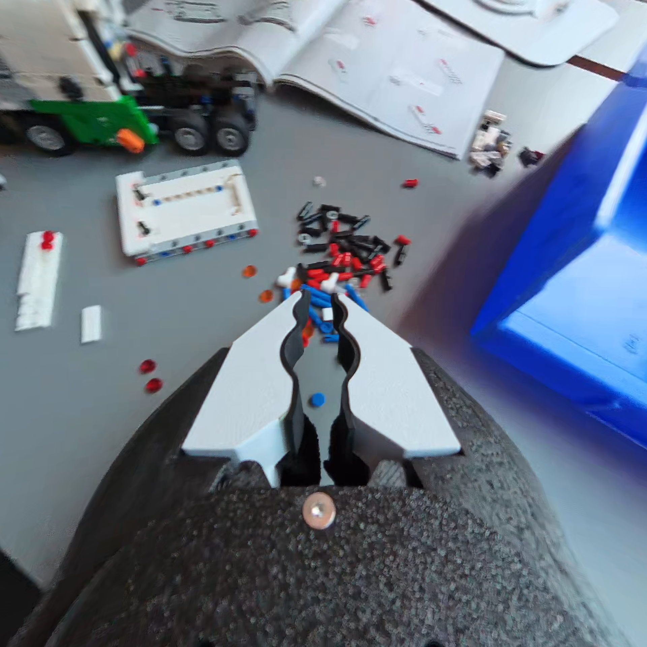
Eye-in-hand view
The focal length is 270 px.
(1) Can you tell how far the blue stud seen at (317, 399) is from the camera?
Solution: ~6.5 in
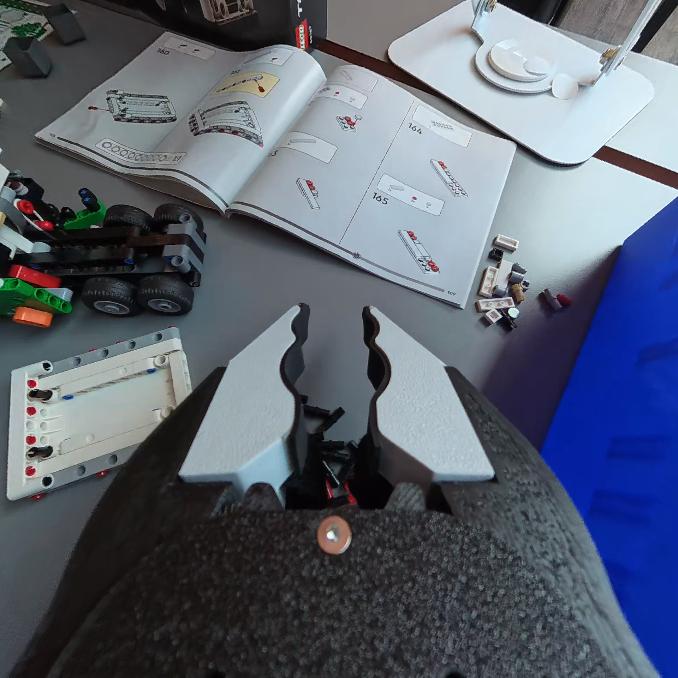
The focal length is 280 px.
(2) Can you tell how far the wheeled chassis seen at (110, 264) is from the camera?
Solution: ~6.9 in
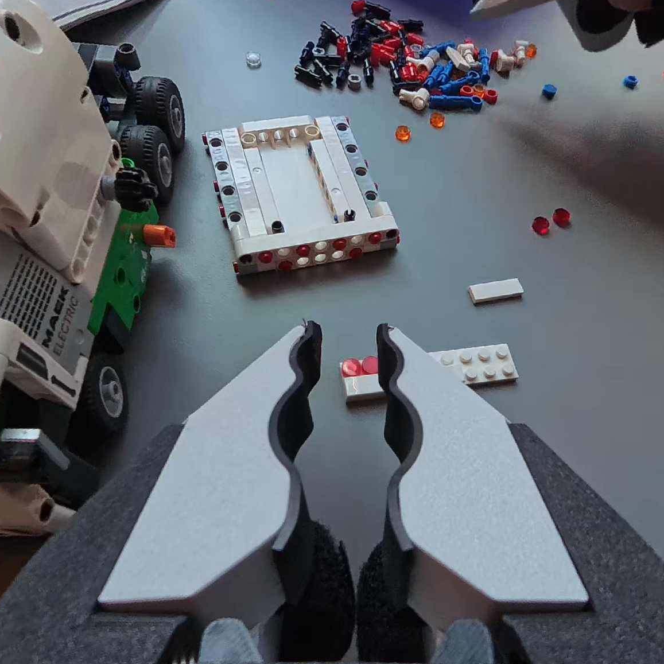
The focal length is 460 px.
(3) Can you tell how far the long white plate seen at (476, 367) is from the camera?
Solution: ~7.3 in
